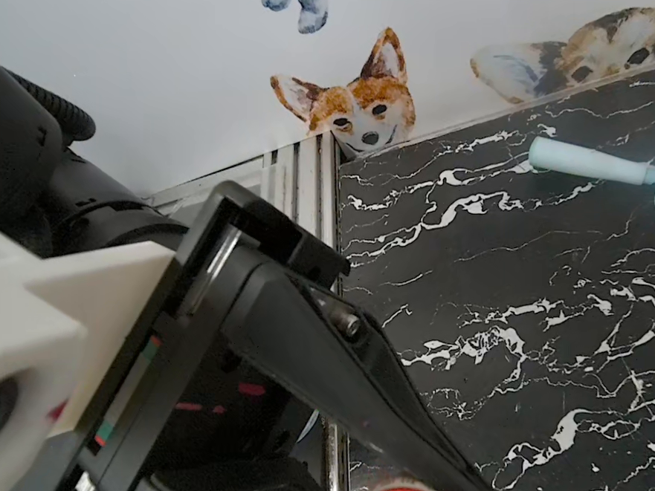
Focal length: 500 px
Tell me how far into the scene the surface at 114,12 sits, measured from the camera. Approximately 515 millimetres
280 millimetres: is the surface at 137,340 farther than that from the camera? No
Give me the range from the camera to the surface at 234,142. Approximately 636 millimetres
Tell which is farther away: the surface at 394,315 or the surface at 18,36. The surface at 18,36
